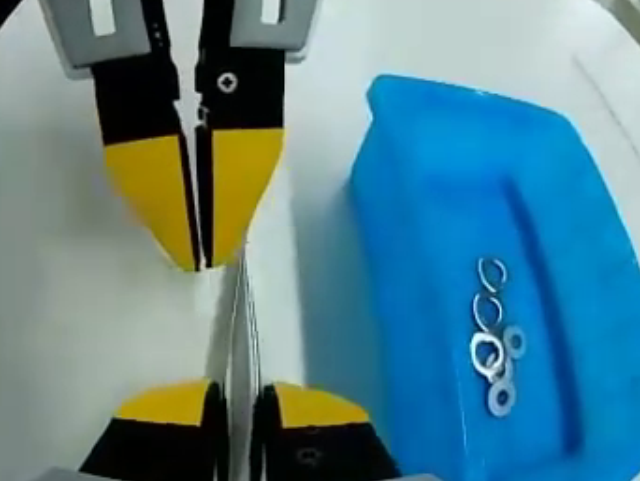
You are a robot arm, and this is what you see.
### Need the closer of the spot at (558,8) and the spot at (319,64) to the camera.
The spot at (319,64) is the nearer one.

### How far is the spot at (251,371) from me, looking through this camera? Use cm.
It's about 12.8 centimetres away.

### How far away from the viewer does the spot at (465,435) sit? Use cm.
Around 8.9 centimetres.

